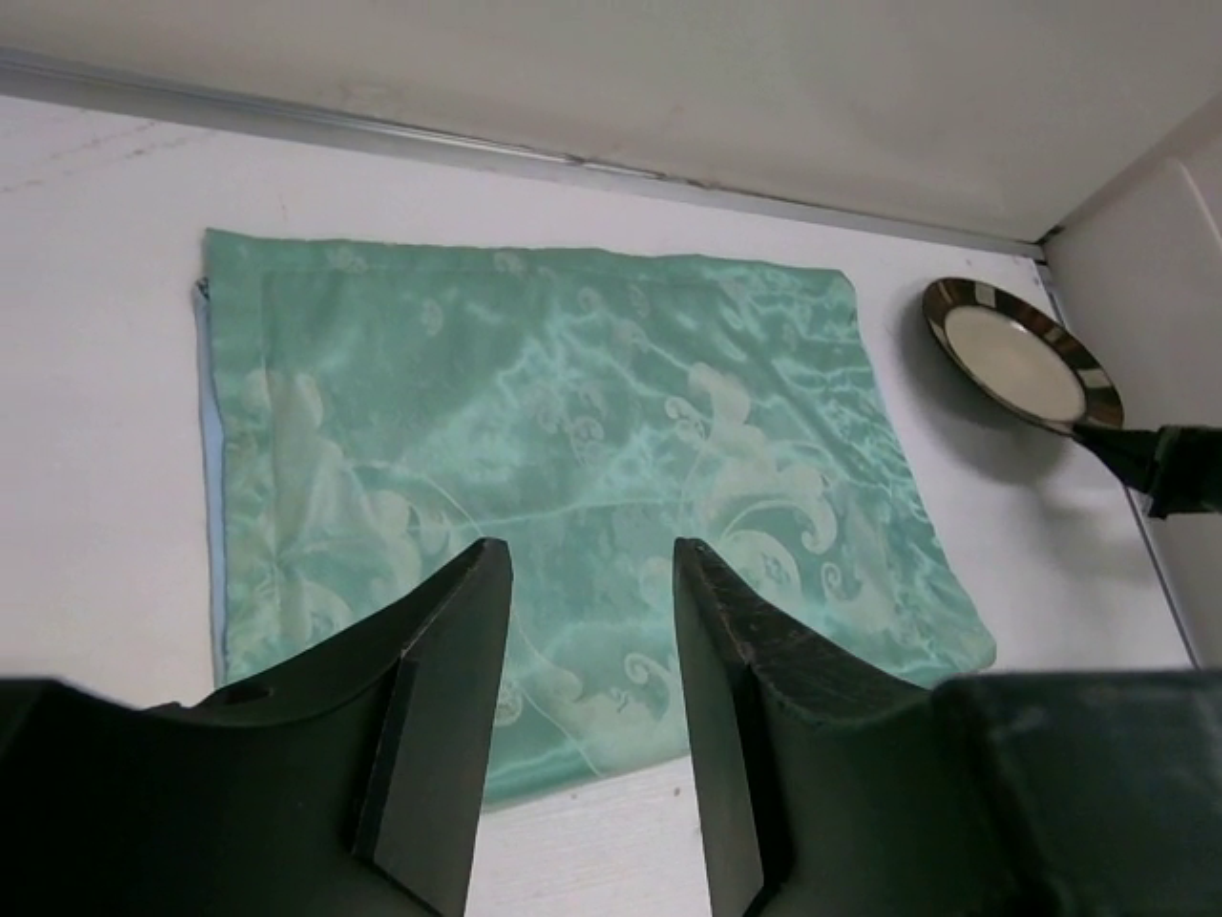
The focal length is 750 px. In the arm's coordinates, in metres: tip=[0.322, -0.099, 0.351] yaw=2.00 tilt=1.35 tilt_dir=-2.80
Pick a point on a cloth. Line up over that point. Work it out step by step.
Cloth: at (583, 409)
Going straight down, the gripper lands at: (398, 729)
Offset right in the image ≈ 0.104 m
Offset up in the image ≈ 0.228 m
Image right, in the arm's axes = (cos(yaw), sin(yaw)) = (cos(2.00), sin(2.00)) = (-0.416, 0.909)
Image up, in the arm's axes = (-sin(yaw), cos(yaw)) = (-0.909, -0.416)
Move = offset right × image right + offset up × image up = 0.104 × (-0.416, 0.909) + 0.228 × (-0.909, -0.416) = (-0.251, 0.000) m
Goal = tip + move = (0.322, -0.099) + (-0.251, 0.000) = (0.071, -0.099) m
Distance to move = √((-0.251)² + 0.000²) = 0.251 m
Lined up already (within 0.02 m)? 0.251 ≥ 0.02, so no
